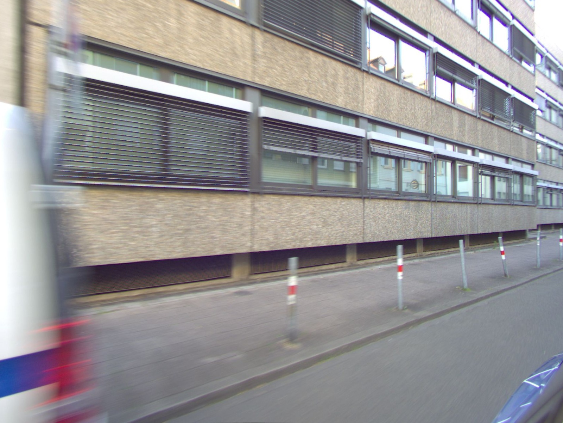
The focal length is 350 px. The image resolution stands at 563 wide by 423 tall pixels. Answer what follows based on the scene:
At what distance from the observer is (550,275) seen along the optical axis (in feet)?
28.7

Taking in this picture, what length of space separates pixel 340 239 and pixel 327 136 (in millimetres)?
2266

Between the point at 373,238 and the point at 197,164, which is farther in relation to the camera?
the point at 373,238

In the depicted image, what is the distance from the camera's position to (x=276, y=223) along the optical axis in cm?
690

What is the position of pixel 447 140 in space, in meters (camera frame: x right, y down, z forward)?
(5.27, -2.18, 11.58)

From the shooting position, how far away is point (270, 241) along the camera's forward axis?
683 centimetres

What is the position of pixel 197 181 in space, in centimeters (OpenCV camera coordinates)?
(-142, -48, 575)

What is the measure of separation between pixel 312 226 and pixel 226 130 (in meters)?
2.80

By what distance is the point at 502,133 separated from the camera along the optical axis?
1479cm

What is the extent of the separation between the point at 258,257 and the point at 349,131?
360 centimetres

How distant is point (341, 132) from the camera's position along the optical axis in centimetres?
819

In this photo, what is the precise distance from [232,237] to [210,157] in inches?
55.4

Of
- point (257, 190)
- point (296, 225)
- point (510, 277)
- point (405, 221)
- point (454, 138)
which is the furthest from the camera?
point (454, 138)

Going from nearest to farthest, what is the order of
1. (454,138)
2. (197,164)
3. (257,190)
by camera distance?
(197,164) → (257,190) → (454,138)

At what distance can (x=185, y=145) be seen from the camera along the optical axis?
230 inches

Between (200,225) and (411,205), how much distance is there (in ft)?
22.0

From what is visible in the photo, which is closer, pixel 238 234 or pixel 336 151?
pixel 238 234

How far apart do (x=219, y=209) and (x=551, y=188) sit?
93.7ft

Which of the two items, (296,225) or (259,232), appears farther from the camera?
(296,225)

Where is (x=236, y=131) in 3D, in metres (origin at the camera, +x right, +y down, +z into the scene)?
(-0.85, -1.45, 6.55)

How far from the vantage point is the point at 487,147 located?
1374 centimetres

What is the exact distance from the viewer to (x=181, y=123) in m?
5.56

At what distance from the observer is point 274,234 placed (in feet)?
22.6
